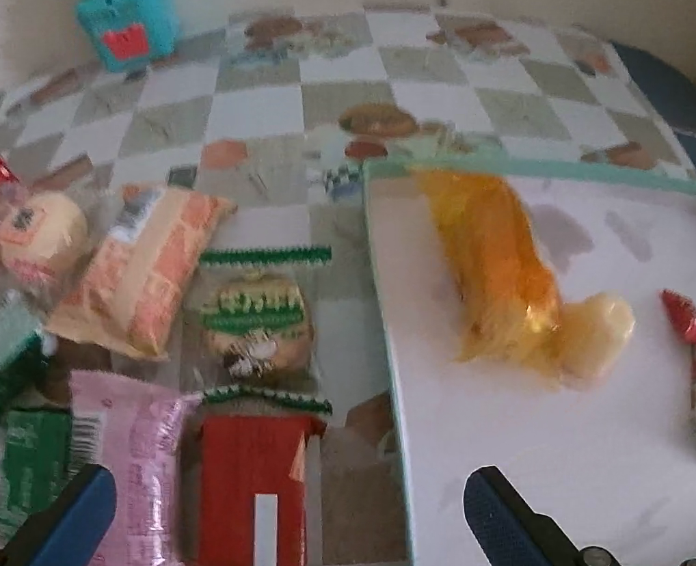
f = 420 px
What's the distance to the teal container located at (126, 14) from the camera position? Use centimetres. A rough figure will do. About 27cm.
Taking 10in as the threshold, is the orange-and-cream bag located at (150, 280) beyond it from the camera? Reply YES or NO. NO
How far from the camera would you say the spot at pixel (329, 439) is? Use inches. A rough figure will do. I'd estimate 7in.
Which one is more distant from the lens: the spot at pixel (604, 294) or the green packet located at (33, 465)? That would be the spot at pixel (604, 294).
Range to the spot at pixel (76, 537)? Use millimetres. Looks like 64mm.
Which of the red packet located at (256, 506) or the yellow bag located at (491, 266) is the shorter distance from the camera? The red packet is the nearer one.
